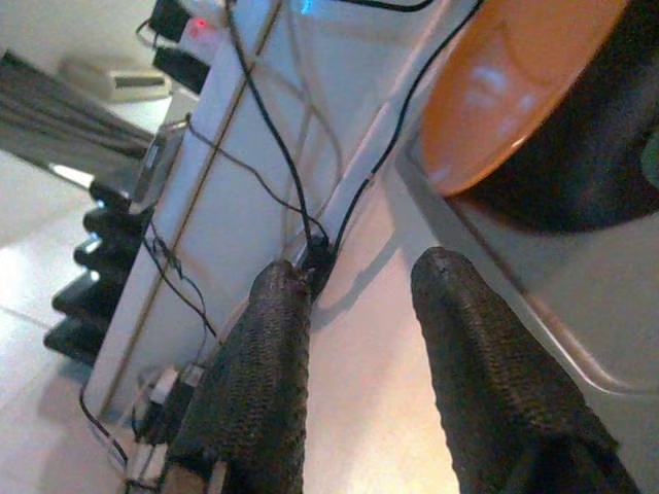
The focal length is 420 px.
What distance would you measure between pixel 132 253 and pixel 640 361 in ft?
2.230

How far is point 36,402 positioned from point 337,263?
0.586 m

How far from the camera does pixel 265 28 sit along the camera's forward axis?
0.464 meters

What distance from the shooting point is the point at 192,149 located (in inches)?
20.15

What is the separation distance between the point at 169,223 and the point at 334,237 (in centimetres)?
22.3

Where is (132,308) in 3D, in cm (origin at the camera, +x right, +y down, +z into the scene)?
(-29.9, 8.9, 61.4)

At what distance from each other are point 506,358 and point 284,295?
44 mm

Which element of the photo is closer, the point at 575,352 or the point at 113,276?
the point at 575,352

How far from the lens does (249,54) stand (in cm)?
47.2

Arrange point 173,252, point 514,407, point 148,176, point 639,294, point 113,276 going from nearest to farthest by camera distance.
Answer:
point 514,407
point 639,294
point 148,176
point 173,252
point 113,276

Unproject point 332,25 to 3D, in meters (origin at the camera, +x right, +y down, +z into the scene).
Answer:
(-0.001, -0.256, 0.468)

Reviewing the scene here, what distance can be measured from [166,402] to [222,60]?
1.512 ft

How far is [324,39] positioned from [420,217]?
0.277m

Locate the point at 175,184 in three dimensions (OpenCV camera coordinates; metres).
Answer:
(-0.203, -0.083, 0.532)

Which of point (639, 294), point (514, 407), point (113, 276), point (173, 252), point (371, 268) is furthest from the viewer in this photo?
point (113, 276)

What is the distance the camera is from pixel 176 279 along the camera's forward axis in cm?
59.4

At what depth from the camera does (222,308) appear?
2.006 ft

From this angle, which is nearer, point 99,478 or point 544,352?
point 544,352

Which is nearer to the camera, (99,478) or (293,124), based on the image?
(293,124)

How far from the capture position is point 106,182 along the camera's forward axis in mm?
604

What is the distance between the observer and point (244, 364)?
65 mm

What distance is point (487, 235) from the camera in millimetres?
214

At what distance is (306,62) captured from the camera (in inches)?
18.98
